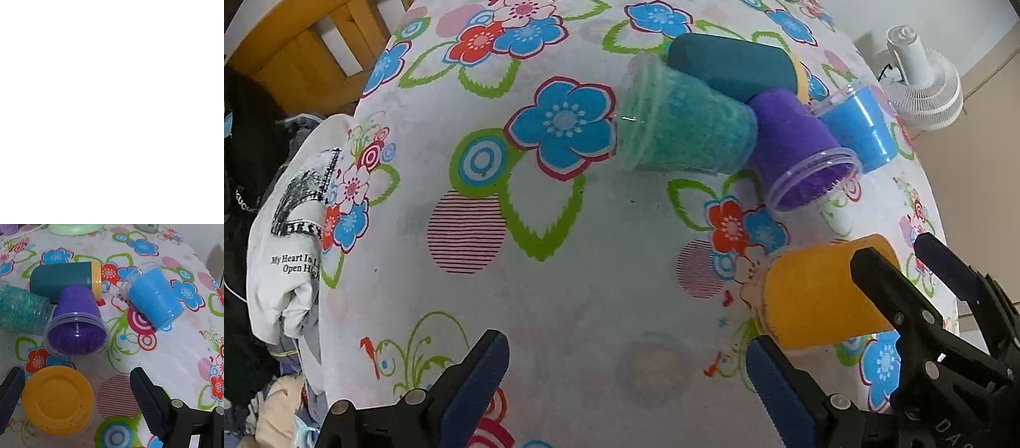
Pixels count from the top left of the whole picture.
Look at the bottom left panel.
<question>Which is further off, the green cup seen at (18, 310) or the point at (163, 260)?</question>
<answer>the point at (163, 260)</answer>
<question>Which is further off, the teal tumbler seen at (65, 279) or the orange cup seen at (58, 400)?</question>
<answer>the teal tumbler</answer>
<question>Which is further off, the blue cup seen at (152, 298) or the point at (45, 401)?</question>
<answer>the blue cup seen at (152, 298)</answer>
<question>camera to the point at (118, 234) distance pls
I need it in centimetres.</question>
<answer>40.4 centimetres</answer>
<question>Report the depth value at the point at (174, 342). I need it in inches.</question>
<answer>9.5 inches</answer>
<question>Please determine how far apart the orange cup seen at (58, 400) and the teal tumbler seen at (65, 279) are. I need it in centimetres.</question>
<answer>16.9 centimetres</answer>
